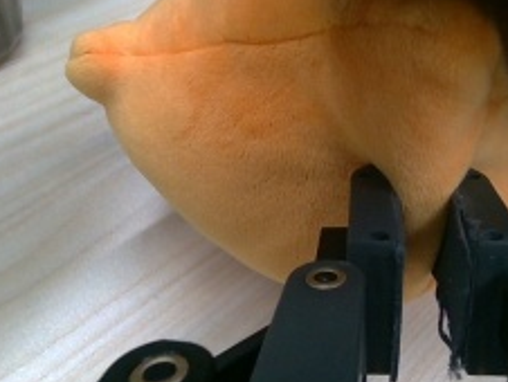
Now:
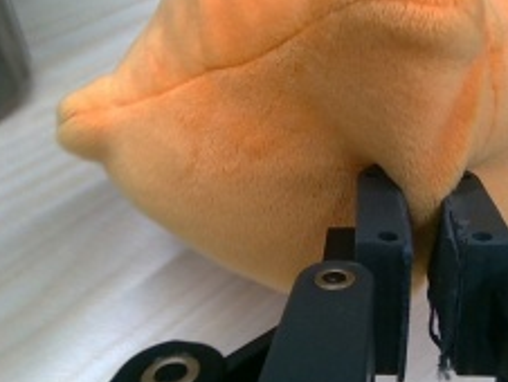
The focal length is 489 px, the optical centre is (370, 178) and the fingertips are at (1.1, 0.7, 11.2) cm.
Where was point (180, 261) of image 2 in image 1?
[166, 223]
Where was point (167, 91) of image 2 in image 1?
[183, 51]
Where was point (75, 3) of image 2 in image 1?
out of view
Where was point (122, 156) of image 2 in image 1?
[125, 103]
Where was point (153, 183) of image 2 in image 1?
[149, 136]
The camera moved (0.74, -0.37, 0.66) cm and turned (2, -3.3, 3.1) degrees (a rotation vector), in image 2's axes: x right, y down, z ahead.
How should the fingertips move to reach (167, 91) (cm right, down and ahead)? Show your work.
Same point in image 1: (183, 51)
Lens distortion: small
Corrected for the turn = (183, 51) rotated by (-2, 3.3, -3.1) degrees = (210, 81)
Parallax in x = 210 - 167 = 43 px
Pixels from centre = 210 - 370 = -160 px
Depth = (focal length · move right - pixels from centre · move ahead) / parallax = (489 · 0.74 - (-160) · 0.66) / 43 = (361.86 - (-105.6)) / 43 = 467.46 / 43 = 10.9 cm
Right of the camera = (x - centre x) · depth / focal length = (167 - 370) · 10.9 / 489 = -4.5 cm
Down from the camera = (y - centre y) · depth / focal length = (91 - 178) · 10.9 / 489 = -1.9 cm
Offset = (right, down, depth) - fingertips = (-4.5, -1.9, 10.9) - (1.1, 0.7, 11.2) = (-5.6, -2.6, -0.3) cm
Would the fingertips close on that exact spot? no
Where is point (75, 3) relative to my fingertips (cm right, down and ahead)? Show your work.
Same point in image 1: out of view, so can't triangulate
Estimated depth ≈ 22.7 cm
Right of the camera ≈ -13.9 cm
Down from the camera ≈ -8.2 cm
Offset = (right, down, depth) - fingertips = (-13.9, -8.2, 22.7) - (1.1, 0.7, 11.2) = (-15.0, -8.9, 11.5) cm
Would the fingertips close on that exact spot? no
